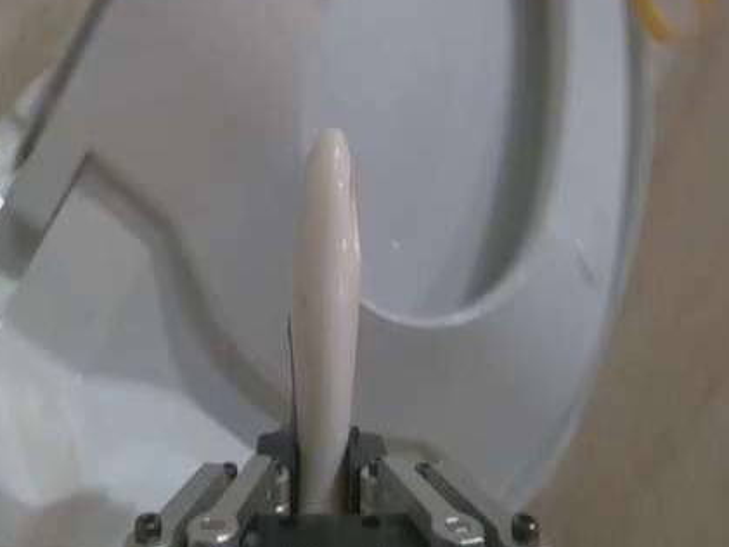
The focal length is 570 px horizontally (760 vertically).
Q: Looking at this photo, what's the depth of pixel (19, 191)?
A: 26.3cm
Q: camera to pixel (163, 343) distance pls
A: 30.4cm
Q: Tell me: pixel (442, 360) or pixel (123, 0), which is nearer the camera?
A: Pixel (123, 0)
